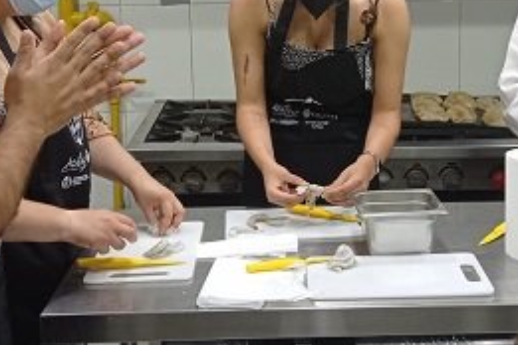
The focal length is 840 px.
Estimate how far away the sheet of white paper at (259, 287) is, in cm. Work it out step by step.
Opposite edges: (198, 294), (308, 293)
Actual size ~ 18.2 cm
Size in the image = sqrt((308 - 198)**2 + (294 - 293)**2) = 110 px
Depth = focal length * actual size / size in the image = 840 * 18.2 / 110 = 139.0 cm
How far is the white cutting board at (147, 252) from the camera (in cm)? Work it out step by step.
Opposite edges: (77, 267), (202, 233)
Actual size ~ 22.5 cm
Size in the image = sqrt((202 - 77)**2 + (267 - 233)**2) = 130 px
Depth = focal length * actual size / size in the image = 840 * 22.5 / 130 = 145.4 cm
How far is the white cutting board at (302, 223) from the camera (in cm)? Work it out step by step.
Opposite edges: (224, 222), (362, 227)
Actual size ~ 27.7 cm
Size in the image = sqrt((362 - 224)**2 + (227 - 222)**2) = 138 px
Depth = focal length * actual size / size in the image = 840 * 27.7 / 138 = 168.6 cm
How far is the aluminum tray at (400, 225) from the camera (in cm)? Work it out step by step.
Opposite edges: (356, 210), (446, 210)
Actual size ~ 16.7 cm
Size in the image = 446 - 356 = 90 px
Depth = focal length * actual size / size in the image = 840 * 16.7 / 90 = 155.9 cm
